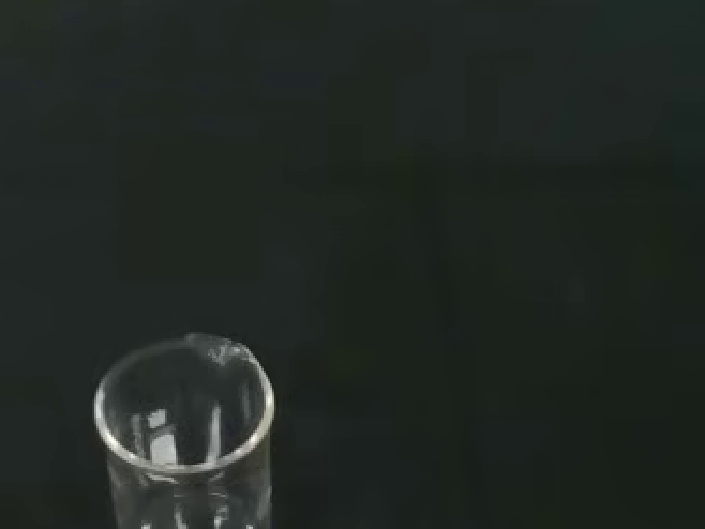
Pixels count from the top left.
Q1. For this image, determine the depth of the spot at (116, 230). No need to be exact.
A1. Around 28 in.

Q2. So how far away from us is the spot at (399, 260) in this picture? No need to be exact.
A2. Around 27 in.

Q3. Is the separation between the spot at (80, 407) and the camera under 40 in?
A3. yep

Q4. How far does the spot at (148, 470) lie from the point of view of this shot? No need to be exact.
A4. Maybe 19 in.

